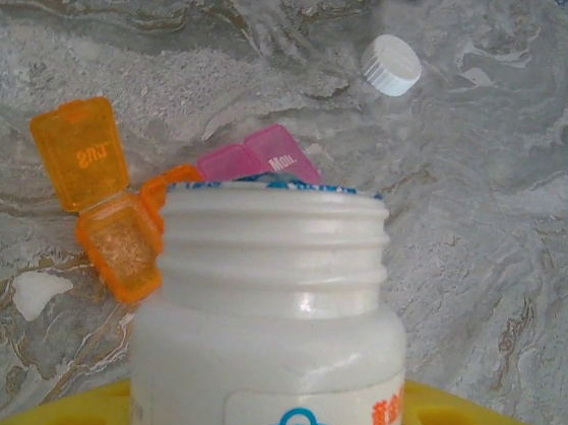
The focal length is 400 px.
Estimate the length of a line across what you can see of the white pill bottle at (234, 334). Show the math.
True span ≈ 4.1 cm
Endpoints: (133, 334), (404, 334)
Span in pixels = 404 - 133 = 271 px
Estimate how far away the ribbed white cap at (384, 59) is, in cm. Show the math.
True span ≈ 4.0 cm
Endpoints: (370, 45), (411, 86)
Span in pixels = sqrt((411 - 370)^2 + (86 - 45)^2) = 58 px
Depth = focal length * true span / span in pixels = 400 * 4.0 / 58 = 27.6 cm
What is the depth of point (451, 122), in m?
0.298
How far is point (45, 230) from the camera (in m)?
0.168
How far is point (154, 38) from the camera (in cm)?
22.2
